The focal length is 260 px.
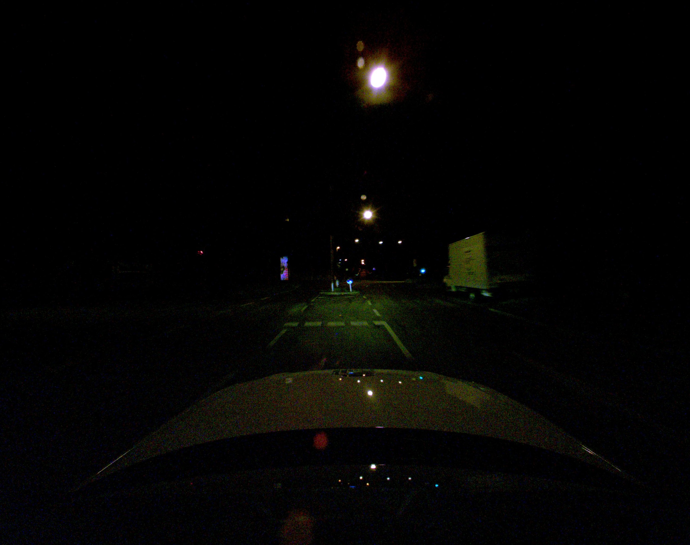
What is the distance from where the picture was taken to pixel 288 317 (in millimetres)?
8828

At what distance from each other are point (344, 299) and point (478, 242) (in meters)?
7.34

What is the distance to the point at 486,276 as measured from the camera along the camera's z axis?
33.7 ft

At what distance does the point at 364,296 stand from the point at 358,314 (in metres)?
6.58

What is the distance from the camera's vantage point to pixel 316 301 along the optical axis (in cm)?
1403

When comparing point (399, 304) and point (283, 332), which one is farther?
point (399, 304)

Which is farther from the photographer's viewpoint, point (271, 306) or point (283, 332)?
point (271, 306)

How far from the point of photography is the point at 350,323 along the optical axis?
24.9 ft

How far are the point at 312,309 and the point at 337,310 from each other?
107cm

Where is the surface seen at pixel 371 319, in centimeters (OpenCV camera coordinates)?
(70, 153, 820)

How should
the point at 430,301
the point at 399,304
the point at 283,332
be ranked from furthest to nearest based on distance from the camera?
the point at 430,301
the point at 399,304
the point at 283,332

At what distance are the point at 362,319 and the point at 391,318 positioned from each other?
925 mm

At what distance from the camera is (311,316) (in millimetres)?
9070

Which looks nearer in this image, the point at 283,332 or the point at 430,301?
the point at 283,332

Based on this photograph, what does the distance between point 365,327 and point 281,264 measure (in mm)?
31452

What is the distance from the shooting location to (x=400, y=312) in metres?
9.56

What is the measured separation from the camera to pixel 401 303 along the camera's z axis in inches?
474

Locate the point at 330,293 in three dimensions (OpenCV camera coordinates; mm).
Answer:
(-1402, 1583, 18513)

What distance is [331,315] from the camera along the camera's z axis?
30.0ft

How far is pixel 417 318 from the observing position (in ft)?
27.2

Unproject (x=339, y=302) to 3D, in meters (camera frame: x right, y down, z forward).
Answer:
(-0.51, 1.57, 13.19)

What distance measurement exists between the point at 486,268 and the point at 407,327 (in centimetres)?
526

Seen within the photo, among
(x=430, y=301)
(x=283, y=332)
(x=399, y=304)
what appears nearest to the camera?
(x=283, y=332)
